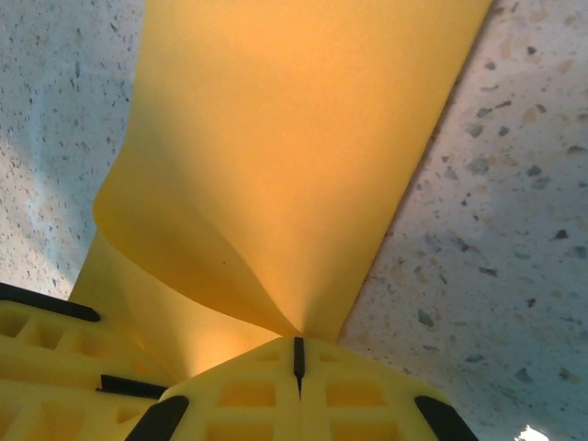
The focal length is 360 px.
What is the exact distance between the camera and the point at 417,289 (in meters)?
0.081

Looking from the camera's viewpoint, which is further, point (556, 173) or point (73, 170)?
point (73, 170)

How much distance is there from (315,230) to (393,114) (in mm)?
32

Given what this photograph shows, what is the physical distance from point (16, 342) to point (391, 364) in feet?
0.312

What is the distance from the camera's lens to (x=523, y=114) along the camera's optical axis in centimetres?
6.4

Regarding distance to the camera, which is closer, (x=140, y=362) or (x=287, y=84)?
(x=287, y=84)

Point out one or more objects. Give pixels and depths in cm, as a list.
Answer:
- paper [294,139]: 8.7 cm

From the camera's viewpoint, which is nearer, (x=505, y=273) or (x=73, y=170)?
(x=505, y=273)

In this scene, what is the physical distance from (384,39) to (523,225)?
46 millimetres

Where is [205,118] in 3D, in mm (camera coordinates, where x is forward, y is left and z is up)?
(100, 25, 30)

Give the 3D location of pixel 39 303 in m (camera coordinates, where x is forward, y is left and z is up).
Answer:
(0.106, 0.077, -0.024)

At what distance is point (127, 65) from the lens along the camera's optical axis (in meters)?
0.118

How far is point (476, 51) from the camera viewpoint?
6.6cm

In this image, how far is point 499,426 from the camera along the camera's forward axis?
0.253 feet

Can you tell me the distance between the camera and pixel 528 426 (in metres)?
0.074

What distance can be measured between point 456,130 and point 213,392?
6.8 centimetres

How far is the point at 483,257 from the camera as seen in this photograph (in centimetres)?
7.2

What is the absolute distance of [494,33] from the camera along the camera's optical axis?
0.210ft
